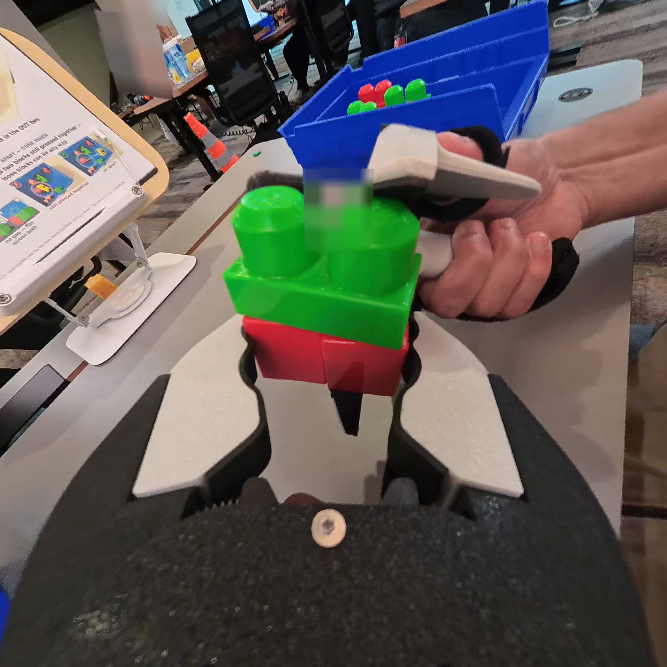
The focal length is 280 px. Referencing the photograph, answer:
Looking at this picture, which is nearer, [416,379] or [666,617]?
[416,379]

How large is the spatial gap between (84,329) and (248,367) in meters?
0.550

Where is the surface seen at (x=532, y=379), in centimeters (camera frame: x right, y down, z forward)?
(14.1, 3.3, 19.8)

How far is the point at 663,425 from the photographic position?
0.626ft

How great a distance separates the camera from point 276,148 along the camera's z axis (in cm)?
68.3

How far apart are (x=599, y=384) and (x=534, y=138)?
351 millimetres

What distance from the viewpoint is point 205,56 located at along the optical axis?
6.708 ft

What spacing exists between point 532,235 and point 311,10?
3.737 m

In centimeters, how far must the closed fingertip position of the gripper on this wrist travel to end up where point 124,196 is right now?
38.1

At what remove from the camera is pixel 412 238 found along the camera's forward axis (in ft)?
0.249

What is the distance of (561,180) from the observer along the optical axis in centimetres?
16.7

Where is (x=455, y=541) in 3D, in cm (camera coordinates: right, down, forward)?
(2.1, 3.5, 4.7)

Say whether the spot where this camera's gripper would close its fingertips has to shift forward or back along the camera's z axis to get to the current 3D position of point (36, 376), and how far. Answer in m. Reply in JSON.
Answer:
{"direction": "forward", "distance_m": 0.310}

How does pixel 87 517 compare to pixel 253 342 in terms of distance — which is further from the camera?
pixel 253 342

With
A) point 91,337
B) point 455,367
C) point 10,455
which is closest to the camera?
point 455,367

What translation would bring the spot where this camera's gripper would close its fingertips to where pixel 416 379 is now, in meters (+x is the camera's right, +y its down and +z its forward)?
(0.028, 0.024, -0.052)

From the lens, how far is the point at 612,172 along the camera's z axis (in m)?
0.164

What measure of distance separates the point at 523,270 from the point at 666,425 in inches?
6.47

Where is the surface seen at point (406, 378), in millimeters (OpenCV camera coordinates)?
(28, 17, 108)

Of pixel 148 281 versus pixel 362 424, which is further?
pixel 148 281

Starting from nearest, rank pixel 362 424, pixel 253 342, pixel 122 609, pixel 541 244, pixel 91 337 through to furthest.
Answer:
pixel 122 609, pixel 253 342, pixel 541 244, pixel 362 424, pixel 91 337

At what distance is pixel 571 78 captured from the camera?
40.1cm

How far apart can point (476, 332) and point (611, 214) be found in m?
0.108

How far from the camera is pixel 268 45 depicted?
8.513 ft

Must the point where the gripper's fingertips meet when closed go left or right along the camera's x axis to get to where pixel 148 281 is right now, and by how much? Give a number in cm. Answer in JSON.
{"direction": "left", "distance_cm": 32.4}

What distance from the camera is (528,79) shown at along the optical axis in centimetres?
33.6

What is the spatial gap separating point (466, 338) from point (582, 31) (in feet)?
10.749
